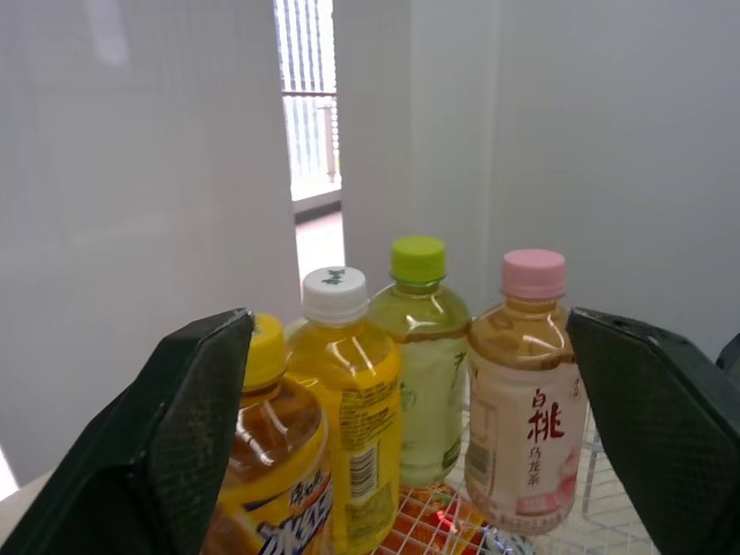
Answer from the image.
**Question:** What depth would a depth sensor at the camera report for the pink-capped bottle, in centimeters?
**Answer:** 22.4 cm

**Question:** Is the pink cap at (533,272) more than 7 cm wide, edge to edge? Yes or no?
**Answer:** no

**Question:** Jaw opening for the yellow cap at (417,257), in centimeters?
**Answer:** 3.0 cm

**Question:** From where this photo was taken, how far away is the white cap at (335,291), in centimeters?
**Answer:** 21.0 cm

